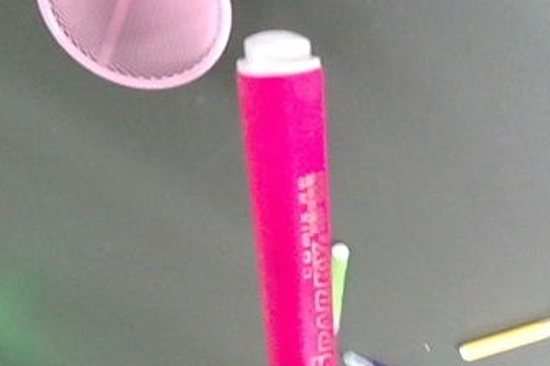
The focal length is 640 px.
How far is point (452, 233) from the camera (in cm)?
57.7
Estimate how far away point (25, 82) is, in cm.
43.3
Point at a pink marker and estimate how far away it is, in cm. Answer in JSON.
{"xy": [278, 71], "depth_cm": 10.1}
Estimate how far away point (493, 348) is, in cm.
72.0
